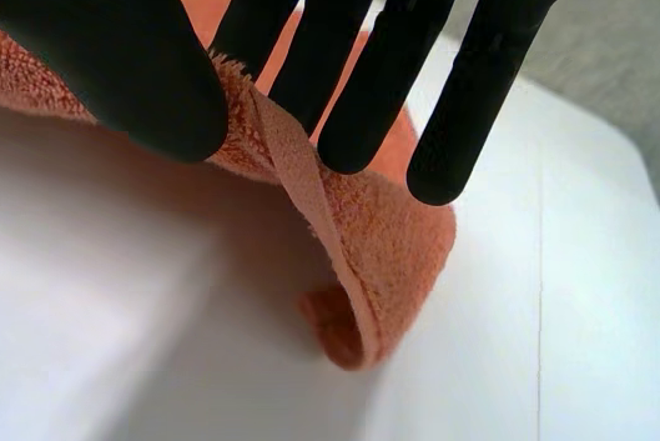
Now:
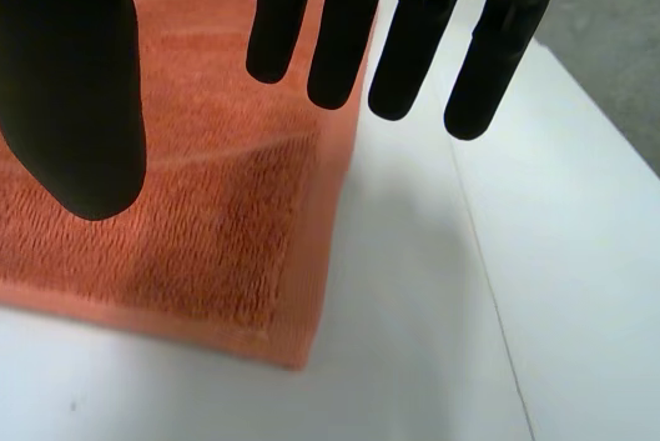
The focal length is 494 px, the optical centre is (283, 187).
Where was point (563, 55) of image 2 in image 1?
out of view
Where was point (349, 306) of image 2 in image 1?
[420, 430]
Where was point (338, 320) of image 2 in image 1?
[409, 440]
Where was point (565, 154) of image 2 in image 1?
[646, 340]
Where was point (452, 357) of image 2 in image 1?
out of view
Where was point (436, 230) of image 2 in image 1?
[505, 382]
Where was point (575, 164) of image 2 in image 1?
[653, 353]
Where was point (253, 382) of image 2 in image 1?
out of view
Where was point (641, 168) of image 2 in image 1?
out of view
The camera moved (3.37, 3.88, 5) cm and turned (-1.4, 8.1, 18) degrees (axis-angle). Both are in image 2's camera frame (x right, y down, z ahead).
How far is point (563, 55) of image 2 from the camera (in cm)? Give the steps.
Same point in image 1: out of view, so can't triangulate
Estimated depth ≈ 61.4 cm
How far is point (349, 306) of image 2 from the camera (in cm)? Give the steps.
Same point in image 1: (420, 430)
Lens distortion: small
With the camera's turn undone = (420, 430) rotated by (1.4, -8.1, -18) degrees = (410, 366)
Parallax in x = 410 - 349 = 61 px
Pixels from centre = 410 - 283 = 127 px
Depth = (focal length * move right - pixels from centre * move ahead) / parallax = (494 * 3.37 - 127 * 5) / 61 = (1664.78 - 635) / 61 = 1029.78 / 61 = 16.9 cm
